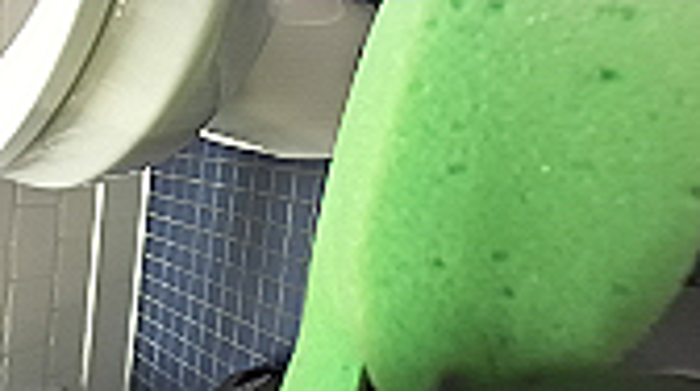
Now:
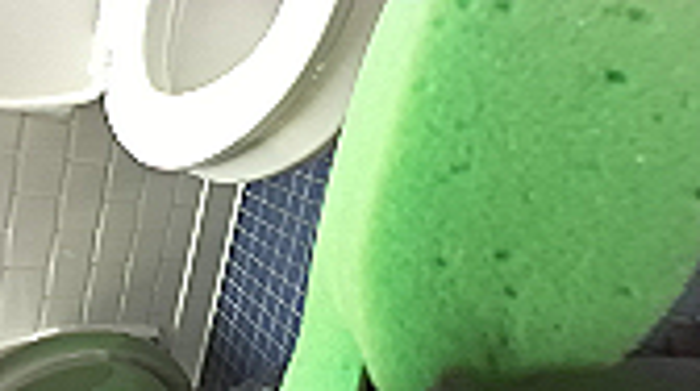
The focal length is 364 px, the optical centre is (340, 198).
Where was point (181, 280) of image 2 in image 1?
[84, 326]
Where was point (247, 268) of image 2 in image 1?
[163, 299]
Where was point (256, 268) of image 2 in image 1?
[173, 297]
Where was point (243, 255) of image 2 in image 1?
[156, 285]
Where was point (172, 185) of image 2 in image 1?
[53, 216]
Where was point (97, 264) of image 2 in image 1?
out of view
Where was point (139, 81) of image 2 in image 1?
out of view
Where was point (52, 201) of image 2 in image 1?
out of view
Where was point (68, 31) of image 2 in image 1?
out of view
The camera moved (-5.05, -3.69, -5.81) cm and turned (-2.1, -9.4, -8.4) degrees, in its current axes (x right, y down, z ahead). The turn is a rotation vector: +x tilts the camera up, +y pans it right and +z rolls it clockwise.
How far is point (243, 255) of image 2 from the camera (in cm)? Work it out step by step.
Match in image 1: (156, 285)
Lens distortion: small
With the camera's turn undone = (156, 285) rotated by (2.1, 9.4, 8.4) degrees = (218, 244)
Parallax in x = 218 - 243 = -25 px
Pixels from centre = 218 - 340 = -122 px
Depth = (focal length * move right - pixels from centre * move ahead) / parallax = (364 * (-5.05) - (-122) * (-5.81)) / (-25) = (-1838.2 - 708.82) / (-25) = -2547.02 / (-25) = 101.9 cm
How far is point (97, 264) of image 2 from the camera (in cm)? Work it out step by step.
Match in image 1: out of view, so can't triangulate
Estimated depth ≈ 84.4 cm
